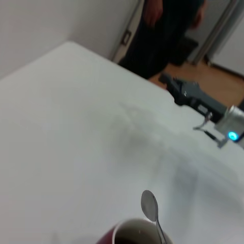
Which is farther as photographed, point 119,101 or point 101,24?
point 101,24

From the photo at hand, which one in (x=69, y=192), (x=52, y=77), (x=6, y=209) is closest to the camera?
(x=6, y=209)

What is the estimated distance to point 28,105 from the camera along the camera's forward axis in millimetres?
569

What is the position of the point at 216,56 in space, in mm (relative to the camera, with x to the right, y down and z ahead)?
(998, -701, 3390)

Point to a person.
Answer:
(167, 30)

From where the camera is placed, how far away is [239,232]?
55.1cm

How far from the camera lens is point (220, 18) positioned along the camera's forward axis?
10.184ft

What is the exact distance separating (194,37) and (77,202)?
9.950 feet

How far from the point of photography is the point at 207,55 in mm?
3475

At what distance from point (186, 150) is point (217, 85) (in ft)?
9.277

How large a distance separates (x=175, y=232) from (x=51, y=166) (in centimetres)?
21.8

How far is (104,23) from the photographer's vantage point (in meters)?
1.111

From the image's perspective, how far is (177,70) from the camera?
10.559ft

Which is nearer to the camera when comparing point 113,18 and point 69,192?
point 69,192

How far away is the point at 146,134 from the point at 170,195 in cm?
15.6

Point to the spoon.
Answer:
(149, 206)

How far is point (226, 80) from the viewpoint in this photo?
3.527 m

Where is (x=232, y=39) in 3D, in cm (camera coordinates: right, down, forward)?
(111.6, -83.7, 326.4)

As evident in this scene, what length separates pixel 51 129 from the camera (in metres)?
0.546
